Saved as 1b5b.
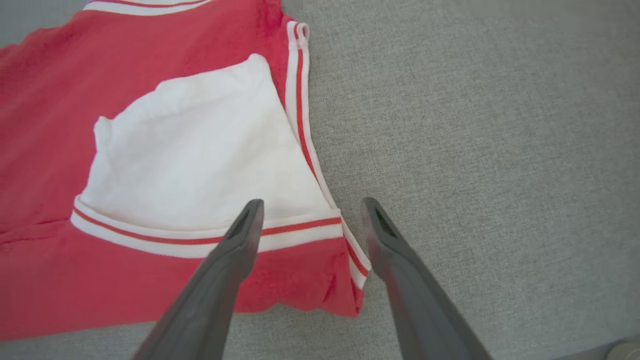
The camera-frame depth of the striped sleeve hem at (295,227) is 5 in.
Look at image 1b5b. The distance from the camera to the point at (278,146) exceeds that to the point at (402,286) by 3 in.
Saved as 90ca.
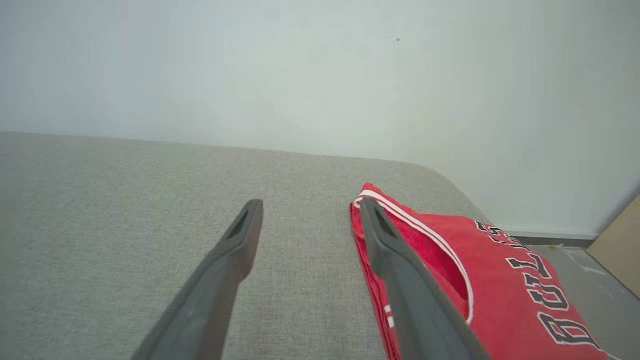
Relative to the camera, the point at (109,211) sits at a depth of 9 in.
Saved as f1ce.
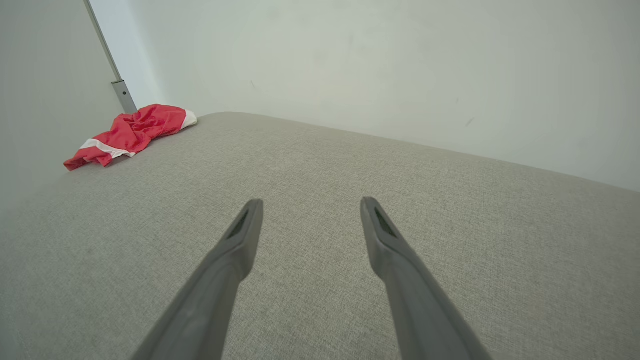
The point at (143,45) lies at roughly 35 in from the camera.
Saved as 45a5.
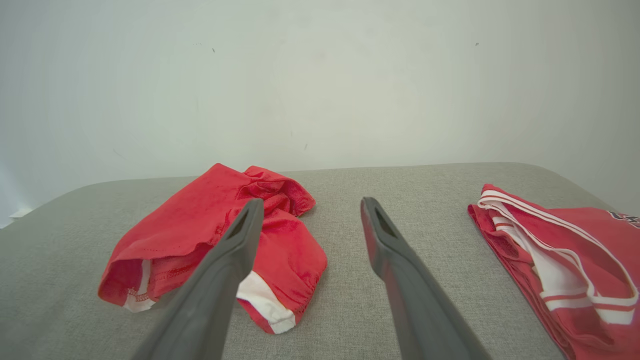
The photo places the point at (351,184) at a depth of 15 in.
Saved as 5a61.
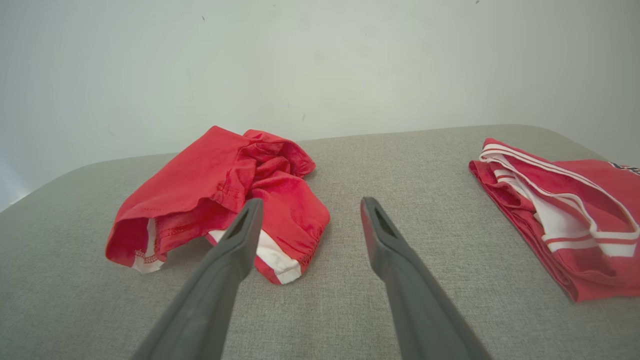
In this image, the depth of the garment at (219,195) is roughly 8 in.
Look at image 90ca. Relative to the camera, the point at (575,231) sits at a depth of 30 in.
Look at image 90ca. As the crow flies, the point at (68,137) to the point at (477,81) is 30 in.
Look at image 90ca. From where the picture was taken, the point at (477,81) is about 20 in away.
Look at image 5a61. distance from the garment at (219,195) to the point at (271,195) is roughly 2 in
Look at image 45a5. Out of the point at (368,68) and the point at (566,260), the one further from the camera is the point at (368,68).
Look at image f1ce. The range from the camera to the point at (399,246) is 3 in.
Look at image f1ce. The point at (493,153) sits 19 in from the camera.
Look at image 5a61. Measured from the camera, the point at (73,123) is 27 in away.
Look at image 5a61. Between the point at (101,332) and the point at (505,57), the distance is 30 in.
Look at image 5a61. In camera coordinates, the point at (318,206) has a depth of 9 in.
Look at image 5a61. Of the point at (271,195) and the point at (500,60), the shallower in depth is the point at (271,195).
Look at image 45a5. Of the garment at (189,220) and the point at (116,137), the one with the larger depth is the point at (116,137).
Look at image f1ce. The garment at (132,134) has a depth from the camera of 17 in.
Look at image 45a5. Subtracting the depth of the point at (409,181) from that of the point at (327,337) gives -8 in.
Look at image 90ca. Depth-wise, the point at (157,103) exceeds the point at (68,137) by 6 in.
